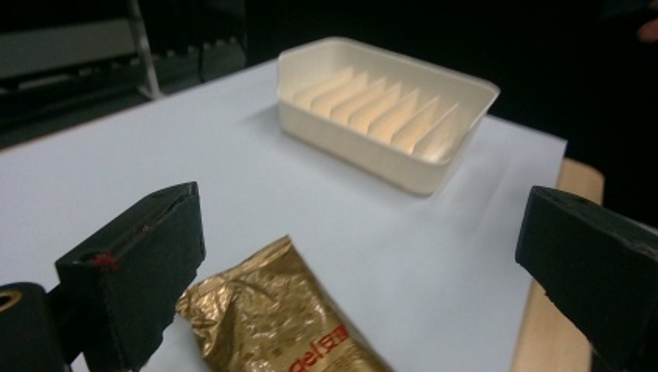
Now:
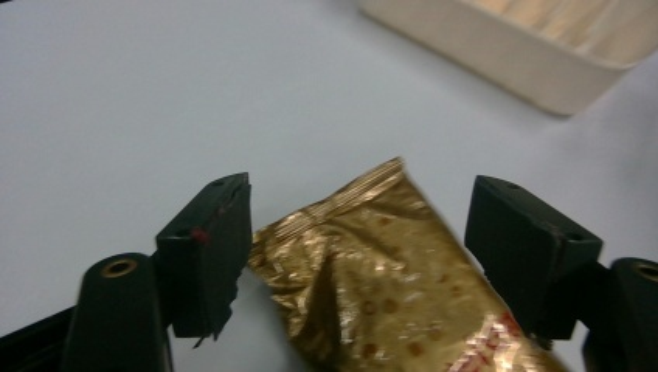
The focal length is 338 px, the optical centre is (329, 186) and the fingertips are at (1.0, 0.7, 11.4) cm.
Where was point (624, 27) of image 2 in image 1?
[445, 138]
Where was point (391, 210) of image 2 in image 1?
[278, 270]
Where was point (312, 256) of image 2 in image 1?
[221, 303]
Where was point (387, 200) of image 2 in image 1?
[276, 264]
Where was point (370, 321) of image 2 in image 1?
[251, 340]
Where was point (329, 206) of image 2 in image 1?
[237, 271]
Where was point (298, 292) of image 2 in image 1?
[211, 326]
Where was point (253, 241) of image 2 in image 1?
[183, 294]
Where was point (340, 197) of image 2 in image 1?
[246, 264]
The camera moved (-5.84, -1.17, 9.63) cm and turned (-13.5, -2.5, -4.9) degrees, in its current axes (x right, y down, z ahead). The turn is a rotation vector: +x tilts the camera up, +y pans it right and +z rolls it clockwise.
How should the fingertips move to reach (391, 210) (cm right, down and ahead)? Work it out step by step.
Same point in image 1: (278, 270)
Lens distortion: small
With the camera's turn undone = (278, 270) rotated by (13.5, 2.5, 4.9) degrees = (291, 185)
Parallax in x = 291 − 391 = -100 px
Pixels from centre = 291 − 329 = -38 px
Depth = (focal length × move right − pixels from centre × move ahead) / parallax = (338 × (-5.84) − (-38) × 9.63) / (-100) = (-1973.92 − (-365.94)) / (-100) = -1607.98 / (-100) = 16.1 cm
Right of the camera = (x − centre x) × depth / focal length = (391 − 329) × 16.1 / 338 = 3.0 cm
Down from the camera = (y − centre y) × depth / focal length = (210 − 186) × 16.1 / 338 = 1.1 cm
Offset = (right, down, depth) − fingertips = (3.0, 1.1, 16.1) − (1.0, 0.7, 11.4) = (2.0, 0.4, 4.7) cm
Between the fingers? no
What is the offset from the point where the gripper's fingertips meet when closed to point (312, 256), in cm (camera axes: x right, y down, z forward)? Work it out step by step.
Same point in image 1: (221, 303)
Lens distortion: small
With the camera's turn undone = (221, 303) rotated by (13.5, 2.5, 4.9) degrees = (236, 210)
Parallax in x = 236 − 312 = -76 px
Pixels from centre = 236 − 329 = -93 px
Depth = (focal length × move right − pixels from centre × move ahead) / parallax = (338 × (-5.84) − (-93) × 9.63) / (-76) = (-1973.92 − (-895.59)) / (-76) = -1078.33 / (-76) = 14.2 cm
Right of the camera = (x − centre x) × depth / focal length = (312 − 329) × 14.2 / 338 = -0.7 cm
Down from the camera = (y − centre y) × depth / focal length = (256 − 186) × 14.2 / 338 = 2.9 cm
Offset = (right, down, depth) − fingertips = (-0.7, 2.9, 14.2) − (1.0, 0.7, 11.4) = (-1.7, 2.2, 2.8) cm
Between the fingers? no
